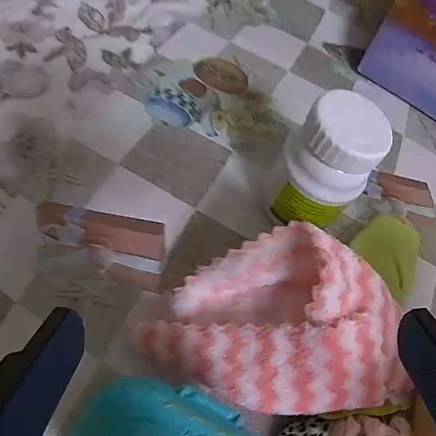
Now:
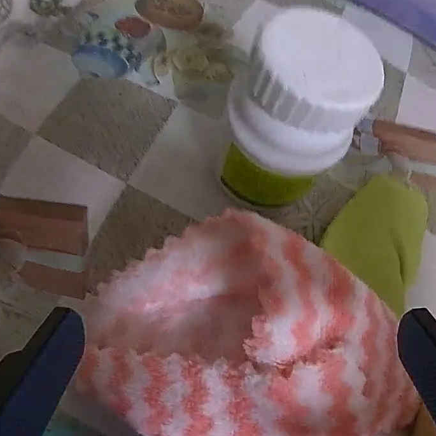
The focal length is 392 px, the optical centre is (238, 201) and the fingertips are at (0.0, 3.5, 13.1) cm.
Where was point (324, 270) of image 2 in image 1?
[355, 264]
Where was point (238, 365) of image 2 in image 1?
[299, 324]
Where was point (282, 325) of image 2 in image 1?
[332, 292]
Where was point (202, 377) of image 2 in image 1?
[271, 337]
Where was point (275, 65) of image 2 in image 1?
[325, 124]
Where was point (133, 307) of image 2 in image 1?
[213, 293]
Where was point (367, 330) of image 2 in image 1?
[383, 306]
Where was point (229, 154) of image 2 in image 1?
[283, 189]
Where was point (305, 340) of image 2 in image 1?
[345, 305]
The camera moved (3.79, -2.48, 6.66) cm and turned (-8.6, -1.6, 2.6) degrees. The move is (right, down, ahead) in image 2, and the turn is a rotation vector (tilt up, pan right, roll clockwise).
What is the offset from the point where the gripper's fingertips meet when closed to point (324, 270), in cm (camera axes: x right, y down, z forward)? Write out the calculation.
Match in image 1: (355, 264)
Lens distortion: small
With the camera's turn undone = (355, 264) rotated by (8.6, 1.6, -2.6) degrees = (367, 199)
Parallax in y = 199 - 270 = -71 px
Pixels from centre = 199 - 201 = -2 px
Depth = (focal length × move down - pixels from centre × move ahead) / parallax = (392 × (-2.48) - (-2) × 6.66) / (-71) = (-972.16 - (-13.32)) / (-71) = -958.84 / (-71) = 13.5 cm
Right of the camera = (x - centre x) × depth / focal length = (324 - 238) × 13.5 / 392 = 3.0 cm
Down from the camera = (y - centre y) × depth / focal length = (270 - 201) × 13.5 / 392 = 2.4 cm
From the fingertips = (right, down, depth) - fingertips = (3.0, 2.4, 13.5) - (0.0, 3.5, 13.1) = (3.0, -1.1, 0.4) cm
Is that point where the fingertips would close? maybe
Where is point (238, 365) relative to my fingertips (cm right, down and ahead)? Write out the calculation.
Match in image 1: (299, 324)
Lens distortion: large, but it has little effect on this depth
With the camera's turn undone = (299, 324) rotated by (8.6, 1.6, -2.6) degrees = (312, 259)
Parallax in y = 259 - 365 = -106 px
Pixels from centre = 259 - 201 = 58 px
Depth = (focal length × move down - pixels from centre × move ahead) / parallax = (392 × (-2.48) - 58 × 6.66) / (-106) = (-972.16 - 386.28) / (-106) = -1358.44 / (-106) = 12.8 cm
Right of the camera ≈ 0.0 cm
Down from the camera ≈ 5.7 cm
From the fingertips = (right, down, depth) - fingertips = (0.0, 5.7, 12.8) - (0.0, 3.5, 13.1) = (0.0, 2.2, -0.3) cm
Is that point where the fingertips would close? no
